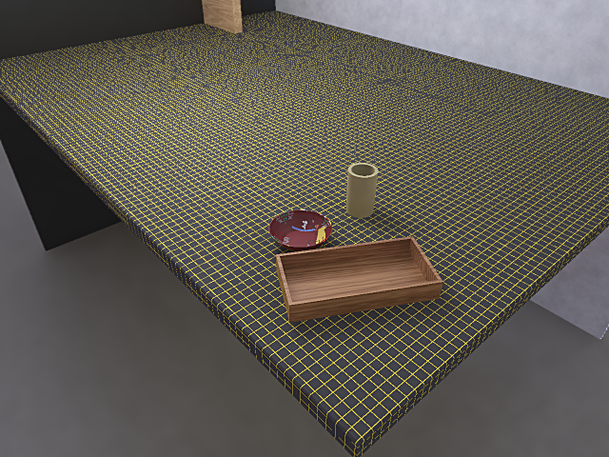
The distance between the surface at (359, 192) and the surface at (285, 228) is 0.123 m.
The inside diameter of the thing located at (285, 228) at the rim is 0.088 m.
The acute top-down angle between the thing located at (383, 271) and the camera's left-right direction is 12°.
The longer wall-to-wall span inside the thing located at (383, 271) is 0.183 m.
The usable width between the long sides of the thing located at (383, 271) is 0.086 m.
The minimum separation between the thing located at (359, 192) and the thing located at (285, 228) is 0.059 m.
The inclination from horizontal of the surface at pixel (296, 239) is 0°.
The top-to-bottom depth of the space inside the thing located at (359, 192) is 0.069 m.
